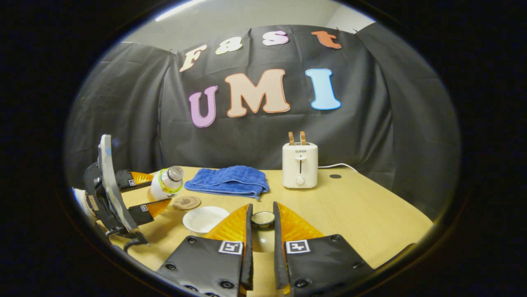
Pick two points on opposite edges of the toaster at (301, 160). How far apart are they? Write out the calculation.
Actual size ≈ 12.6 cm
Edge pixels: (282, 160), (318, 160)
Apparent size = 318 - 282 = 36 px
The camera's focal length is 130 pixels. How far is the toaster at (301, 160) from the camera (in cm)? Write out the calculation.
Depth = focal length · actual size / apparent size = 130 · 12.6 / 36 = 45.5 cm
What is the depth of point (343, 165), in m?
0.631
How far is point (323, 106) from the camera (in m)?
0.624
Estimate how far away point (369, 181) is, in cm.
40.6
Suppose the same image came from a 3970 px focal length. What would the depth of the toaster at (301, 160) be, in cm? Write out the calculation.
Depth = focal length · actual size / apparent size = 3970 · 12.6 / 36 = 1389.5 cm
